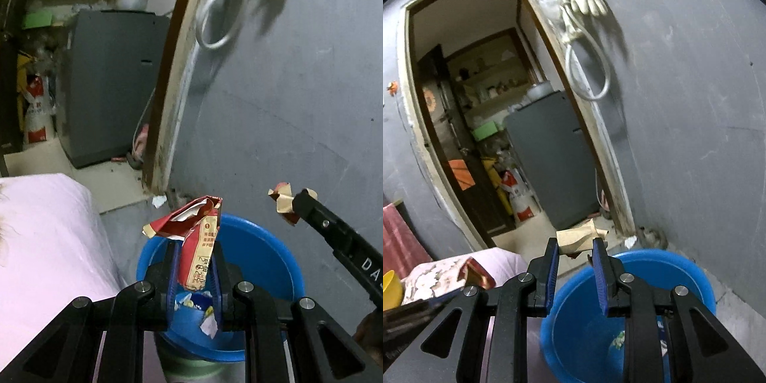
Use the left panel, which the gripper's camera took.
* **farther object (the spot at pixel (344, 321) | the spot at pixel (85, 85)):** The spot at pixel (85, 85).
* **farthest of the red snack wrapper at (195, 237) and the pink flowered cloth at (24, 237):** The pink flowered cloth.
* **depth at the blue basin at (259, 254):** 36.7 cm.
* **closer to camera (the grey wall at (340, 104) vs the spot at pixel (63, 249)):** The spot at pixel (63, 249).
